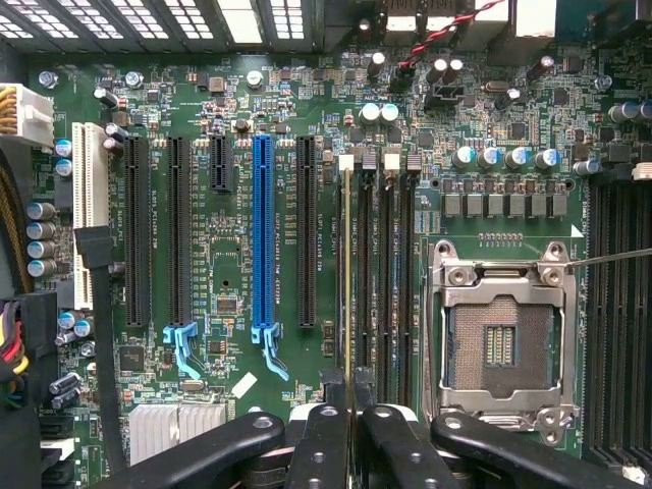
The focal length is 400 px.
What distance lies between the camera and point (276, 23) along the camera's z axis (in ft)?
0.555

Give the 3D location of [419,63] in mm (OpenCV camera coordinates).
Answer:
(46, -90, 193)

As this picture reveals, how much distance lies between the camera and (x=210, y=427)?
7.56 inches

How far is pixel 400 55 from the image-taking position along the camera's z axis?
0.193 m

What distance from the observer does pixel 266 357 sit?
186mm

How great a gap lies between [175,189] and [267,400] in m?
0.112

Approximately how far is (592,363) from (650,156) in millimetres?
106

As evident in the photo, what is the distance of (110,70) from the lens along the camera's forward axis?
193mm

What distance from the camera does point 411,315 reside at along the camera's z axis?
0.644 ft

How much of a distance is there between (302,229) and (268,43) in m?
0.088

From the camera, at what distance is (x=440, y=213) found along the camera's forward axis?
0.644ft

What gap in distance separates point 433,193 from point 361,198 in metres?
0.036

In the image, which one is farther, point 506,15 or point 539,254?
point 539,254

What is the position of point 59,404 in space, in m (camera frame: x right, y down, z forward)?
(-0.126, 0.074, 0.188)

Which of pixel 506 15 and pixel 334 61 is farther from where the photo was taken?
pixel 334 61

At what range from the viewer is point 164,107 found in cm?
19.4
